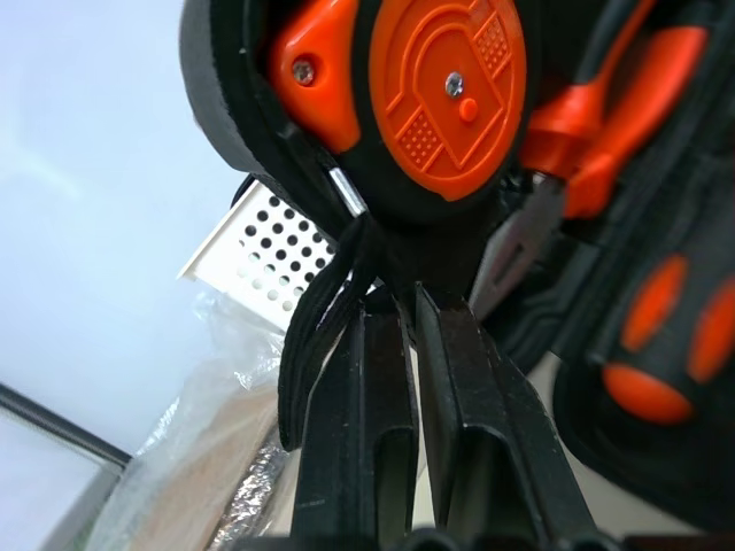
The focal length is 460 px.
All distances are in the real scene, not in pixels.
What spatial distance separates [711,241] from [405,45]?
3.82 inches

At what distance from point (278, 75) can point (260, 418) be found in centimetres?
26.6

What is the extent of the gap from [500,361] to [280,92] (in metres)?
0.055

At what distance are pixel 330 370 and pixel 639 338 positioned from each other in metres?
0.092

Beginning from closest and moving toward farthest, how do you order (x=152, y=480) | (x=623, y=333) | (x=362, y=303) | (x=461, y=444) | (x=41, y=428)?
(x=461, y=444)
(x=362, y=303)
(x=623, y=333)
(x=152, y=480)
(x=41, y=428)

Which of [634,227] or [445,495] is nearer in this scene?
[445,495]

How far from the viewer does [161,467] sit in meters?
0.368

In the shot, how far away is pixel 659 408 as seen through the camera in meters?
0.110

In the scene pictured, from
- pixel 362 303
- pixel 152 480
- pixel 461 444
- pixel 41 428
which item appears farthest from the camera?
pixel 41 428

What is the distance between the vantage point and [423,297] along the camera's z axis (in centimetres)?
8.5

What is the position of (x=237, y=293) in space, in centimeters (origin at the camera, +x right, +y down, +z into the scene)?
(-9.8, 1.2, 34.4)

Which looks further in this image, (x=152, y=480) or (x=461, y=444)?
(x=152, y=480)

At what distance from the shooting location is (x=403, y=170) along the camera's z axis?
8.6cm

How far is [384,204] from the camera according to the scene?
86mm

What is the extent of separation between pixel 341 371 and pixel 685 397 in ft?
0.290

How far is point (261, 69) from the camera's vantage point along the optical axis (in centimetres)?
7.0

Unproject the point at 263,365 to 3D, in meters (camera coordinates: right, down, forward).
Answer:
(-0.081, 0.069, 0.355)

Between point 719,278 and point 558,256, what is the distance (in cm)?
4.6

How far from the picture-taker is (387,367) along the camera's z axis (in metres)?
0.066

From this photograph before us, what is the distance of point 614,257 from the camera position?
13.6cm

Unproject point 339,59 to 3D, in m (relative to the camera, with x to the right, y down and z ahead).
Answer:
(-0.004, -0.035, 0.073)

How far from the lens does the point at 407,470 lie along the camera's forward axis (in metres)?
0.061

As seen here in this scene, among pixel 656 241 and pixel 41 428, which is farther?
pixel 41 428
